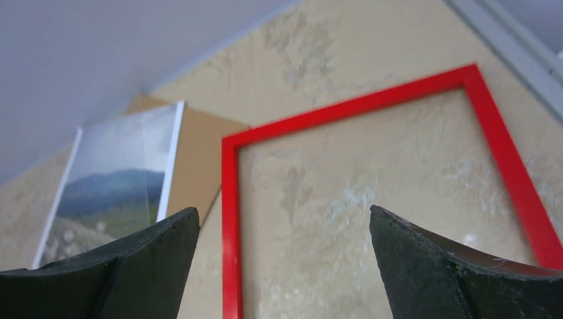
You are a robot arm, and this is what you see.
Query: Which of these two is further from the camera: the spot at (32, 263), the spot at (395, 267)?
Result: The spot at (32, 263), it's more distant.
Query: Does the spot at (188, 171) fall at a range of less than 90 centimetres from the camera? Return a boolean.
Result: true
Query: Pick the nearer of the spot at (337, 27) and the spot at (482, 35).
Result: The nearer one is the spot at (482, 35).
